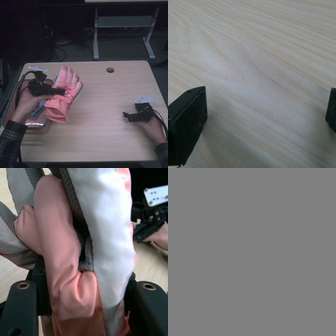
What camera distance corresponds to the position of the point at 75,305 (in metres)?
0.07

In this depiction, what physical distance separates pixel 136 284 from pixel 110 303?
0.02 meters

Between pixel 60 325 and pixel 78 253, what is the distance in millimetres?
38

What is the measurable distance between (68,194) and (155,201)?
0.34m

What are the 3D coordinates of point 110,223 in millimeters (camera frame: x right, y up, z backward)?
(11, 12, -65)

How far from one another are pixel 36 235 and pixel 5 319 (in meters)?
0.04

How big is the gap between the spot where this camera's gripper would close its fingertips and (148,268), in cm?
37.7

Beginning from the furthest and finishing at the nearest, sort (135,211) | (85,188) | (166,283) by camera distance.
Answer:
(166,283), (135,211), (85,188)

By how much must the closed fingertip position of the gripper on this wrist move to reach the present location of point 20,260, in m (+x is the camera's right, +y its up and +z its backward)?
(-0.036, 0.001, 0.018)

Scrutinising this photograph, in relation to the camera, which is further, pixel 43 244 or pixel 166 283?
pixel 166 283

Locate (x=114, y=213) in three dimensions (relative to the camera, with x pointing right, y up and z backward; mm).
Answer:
(12, 16, -65)

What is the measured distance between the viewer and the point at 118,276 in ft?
0.23

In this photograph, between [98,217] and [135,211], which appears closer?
[98,217]

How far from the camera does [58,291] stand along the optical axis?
0.233ft

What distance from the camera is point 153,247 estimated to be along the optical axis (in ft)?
1.67

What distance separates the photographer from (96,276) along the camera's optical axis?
0.07 metres

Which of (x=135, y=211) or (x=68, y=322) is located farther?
(x=135, y=211)

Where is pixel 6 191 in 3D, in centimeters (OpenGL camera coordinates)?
(-17.2, 13.5, -31.5)

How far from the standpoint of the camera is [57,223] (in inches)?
2.80

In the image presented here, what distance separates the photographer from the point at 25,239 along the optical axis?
81mm

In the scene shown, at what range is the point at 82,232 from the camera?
0.08m

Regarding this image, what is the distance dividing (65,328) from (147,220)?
37.2 cm

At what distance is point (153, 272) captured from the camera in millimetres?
444

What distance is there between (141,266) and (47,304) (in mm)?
391

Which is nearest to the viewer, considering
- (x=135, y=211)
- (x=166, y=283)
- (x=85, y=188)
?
(x=85, y=188)

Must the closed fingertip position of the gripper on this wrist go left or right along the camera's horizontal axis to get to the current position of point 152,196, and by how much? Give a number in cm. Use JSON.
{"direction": "right", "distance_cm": 15.6}

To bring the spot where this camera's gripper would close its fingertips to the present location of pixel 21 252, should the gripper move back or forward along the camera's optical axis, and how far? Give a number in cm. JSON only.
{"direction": "back", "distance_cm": 2.1}
